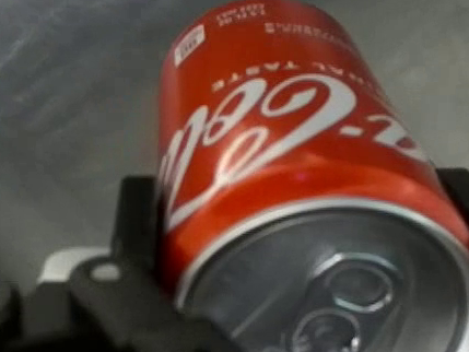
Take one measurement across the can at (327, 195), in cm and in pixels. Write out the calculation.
Actual size ~ 5.1 cm
Endpoints: (160, 202), (445, 191)
Size in the image = sqrt((445 - 160)**2 + (202 - 191)**2) = 285 px
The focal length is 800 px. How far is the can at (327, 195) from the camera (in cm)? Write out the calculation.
Depth = focal length * actual size / size in the image = 800 * 5.1 / 285 = 14.3 cm
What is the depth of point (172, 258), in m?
0.140
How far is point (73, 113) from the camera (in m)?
0.430
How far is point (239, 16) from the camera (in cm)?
18.7
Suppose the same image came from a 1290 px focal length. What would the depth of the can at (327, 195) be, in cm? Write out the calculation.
Depth = focal length * actual size / size in the image = 1290 * 5.1 / 285 = 23.1 cm
